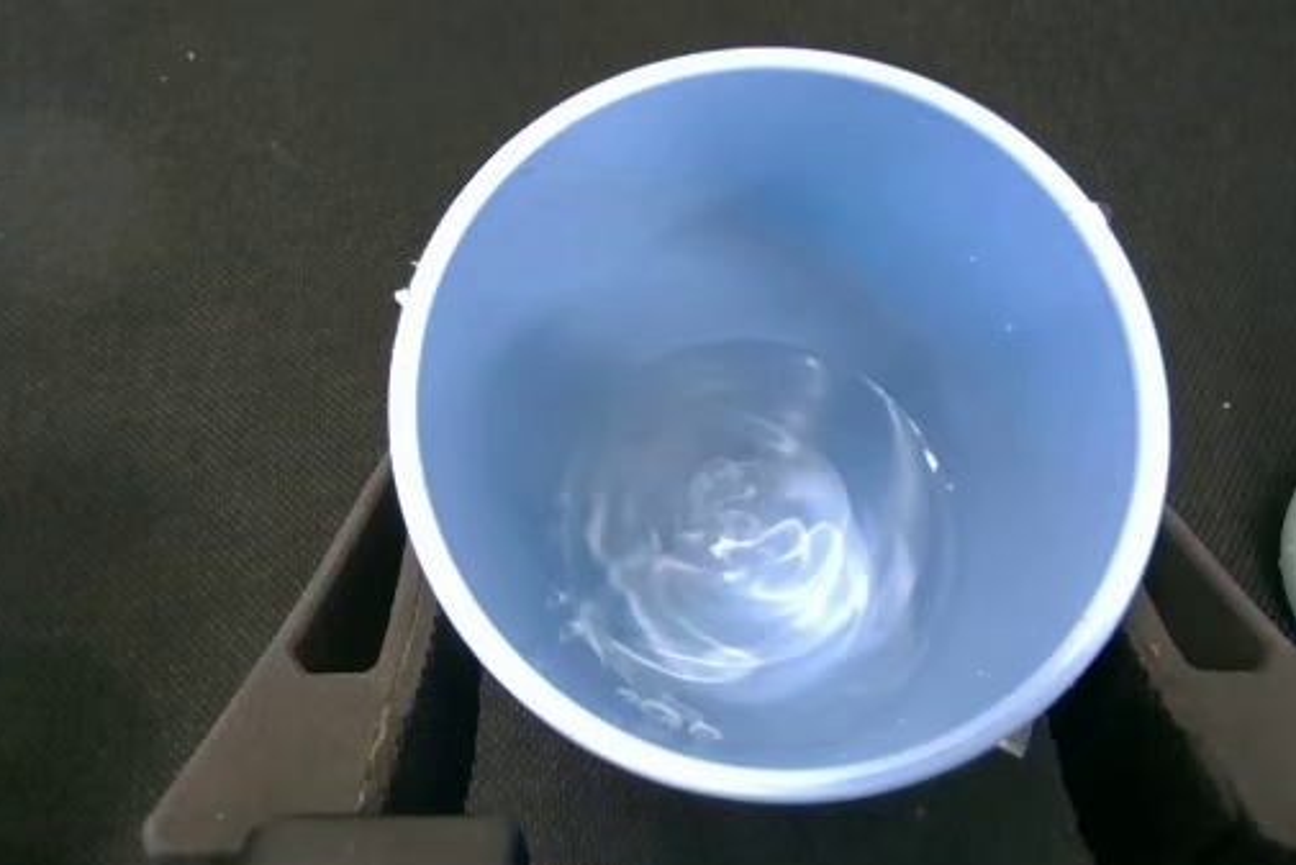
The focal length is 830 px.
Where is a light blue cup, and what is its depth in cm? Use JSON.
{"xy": [766, 193], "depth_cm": 10.2}
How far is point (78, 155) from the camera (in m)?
0.229
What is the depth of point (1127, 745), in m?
0.080
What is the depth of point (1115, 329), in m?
0.078
